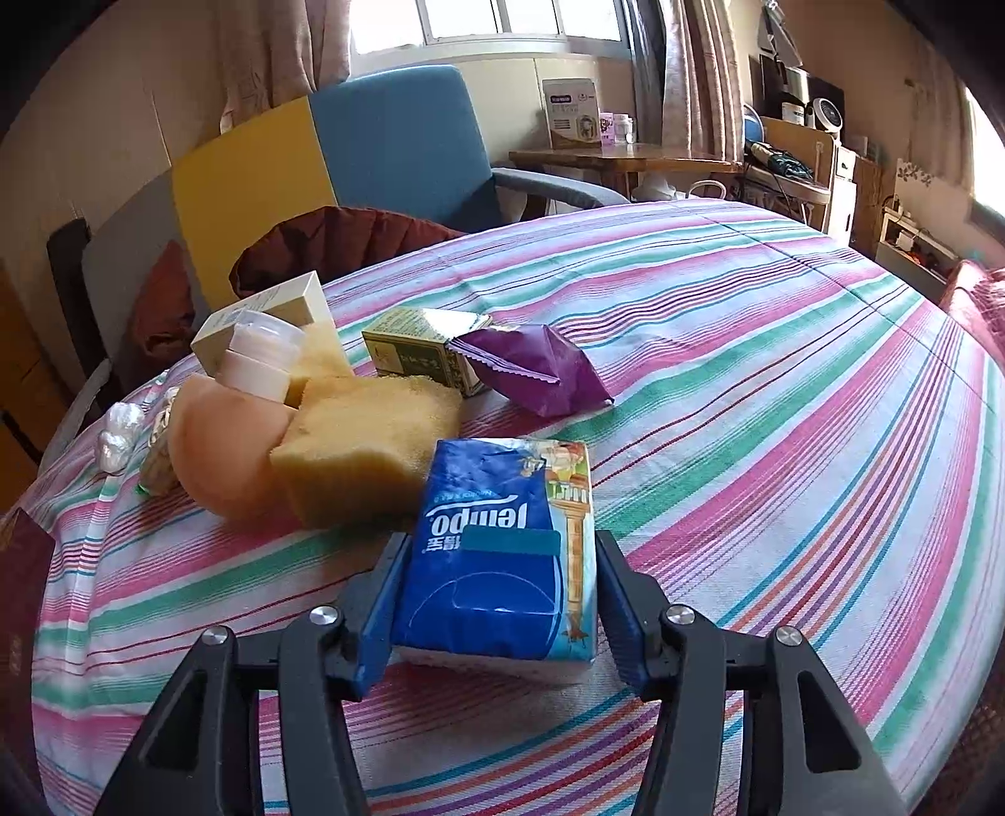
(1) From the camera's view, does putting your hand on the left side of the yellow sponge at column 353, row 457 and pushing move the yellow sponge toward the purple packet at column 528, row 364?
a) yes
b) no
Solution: a) yes
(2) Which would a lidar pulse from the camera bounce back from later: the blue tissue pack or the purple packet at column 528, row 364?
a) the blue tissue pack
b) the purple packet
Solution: b) the purple packet
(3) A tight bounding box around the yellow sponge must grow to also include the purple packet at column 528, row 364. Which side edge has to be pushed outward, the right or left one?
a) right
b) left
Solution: a) right
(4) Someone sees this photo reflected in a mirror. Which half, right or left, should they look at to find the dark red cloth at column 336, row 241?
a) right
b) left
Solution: a) right
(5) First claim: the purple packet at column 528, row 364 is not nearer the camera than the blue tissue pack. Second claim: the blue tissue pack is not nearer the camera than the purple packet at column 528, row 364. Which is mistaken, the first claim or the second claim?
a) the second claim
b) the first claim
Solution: a) the second claim
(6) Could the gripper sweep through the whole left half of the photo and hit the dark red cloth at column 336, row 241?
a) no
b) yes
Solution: b) yes
